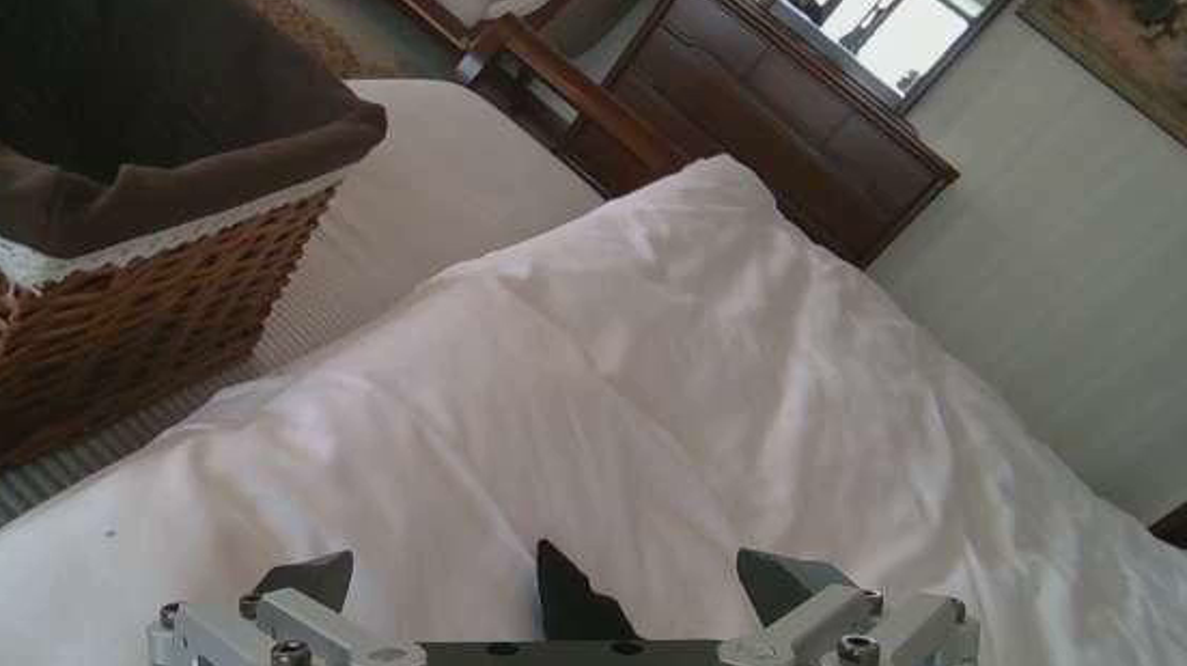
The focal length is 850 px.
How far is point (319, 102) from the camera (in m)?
0.56
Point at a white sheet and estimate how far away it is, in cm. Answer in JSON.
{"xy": [658, 384], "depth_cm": 60.9}
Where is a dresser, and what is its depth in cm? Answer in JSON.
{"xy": [709, 72], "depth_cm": 293.3}
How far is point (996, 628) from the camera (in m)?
0.66
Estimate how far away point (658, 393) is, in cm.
60.1
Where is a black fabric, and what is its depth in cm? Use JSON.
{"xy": [136, 104], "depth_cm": 61.3}
